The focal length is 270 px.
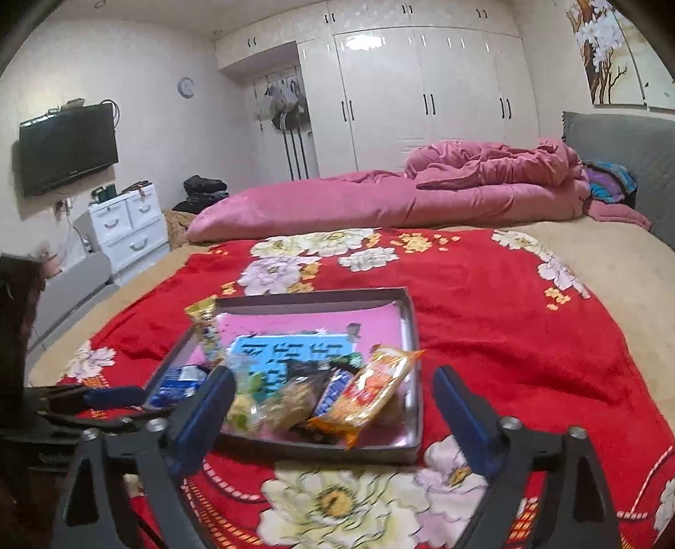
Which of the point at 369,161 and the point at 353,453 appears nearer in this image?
the point at 353,453

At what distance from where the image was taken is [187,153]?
208.7 cm

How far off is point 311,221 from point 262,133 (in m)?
3.12

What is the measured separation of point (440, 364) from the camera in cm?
25.8

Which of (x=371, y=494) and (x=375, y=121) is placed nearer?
(x=371, y=494)

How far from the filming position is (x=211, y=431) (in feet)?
0.26

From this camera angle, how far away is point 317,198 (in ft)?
2.52

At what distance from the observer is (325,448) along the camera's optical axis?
0.17 meters

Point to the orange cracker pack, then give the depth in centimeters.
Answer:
[368, 390], 18.9 centimeters

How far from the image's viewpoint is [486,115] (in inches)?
78.33

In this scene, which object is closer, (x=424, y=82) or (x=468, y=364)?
(x=468, y=364)

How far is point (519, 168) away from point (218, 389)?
37.92 inches

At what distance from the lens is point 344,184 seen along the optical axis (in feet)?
2.71

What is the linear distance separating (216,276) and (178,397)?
366 millimetres

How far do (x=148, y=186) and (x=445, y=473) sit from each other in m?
1.95

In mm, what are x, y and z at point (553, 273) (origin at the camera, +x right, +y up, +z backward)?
(366, 10, -345)

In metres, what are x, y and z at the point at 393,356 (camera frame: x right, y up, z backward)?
(0.046, -0.067, -0.209)

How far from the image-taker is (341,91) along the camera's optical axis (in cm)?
224.2
